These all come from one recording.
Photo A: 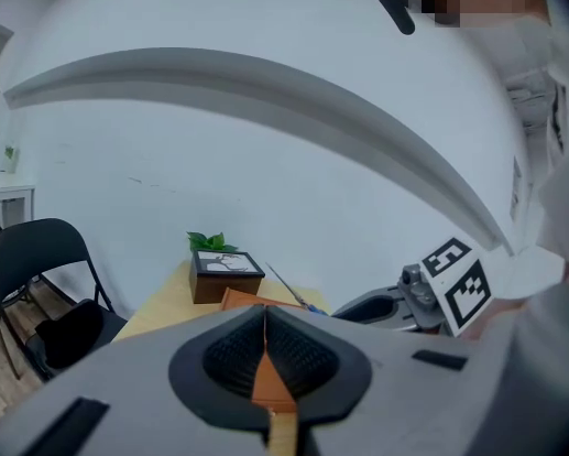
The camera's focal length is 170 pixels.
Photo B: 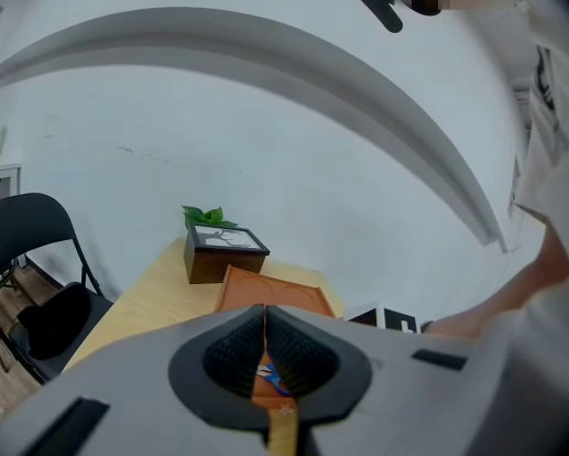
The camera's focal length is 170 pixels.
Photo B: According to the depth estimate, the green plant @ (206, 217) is 53.3 cm from the camera.
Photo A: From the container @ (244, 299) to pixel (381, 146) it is 80.3 cm.
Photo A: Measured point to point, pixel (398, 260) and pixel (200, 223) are 97.9 cm apart.
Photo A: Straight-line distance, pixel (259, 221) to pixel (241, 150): 28.9 cm.
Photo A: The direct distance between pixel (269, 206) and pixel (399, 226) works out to 64.3 cm.
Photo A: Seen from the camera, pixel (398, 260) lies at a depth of 79.0 cm.
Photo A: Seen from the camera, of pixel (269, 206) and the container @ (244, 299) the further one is pixel (269, 206).
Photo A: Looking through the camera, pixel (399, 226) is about 74.6 cm away.
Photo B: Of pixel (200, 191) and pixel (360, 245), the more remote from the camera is pixel (360, 245).
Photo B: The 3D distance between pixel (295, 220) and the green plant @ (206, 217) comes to 33.1 cm.
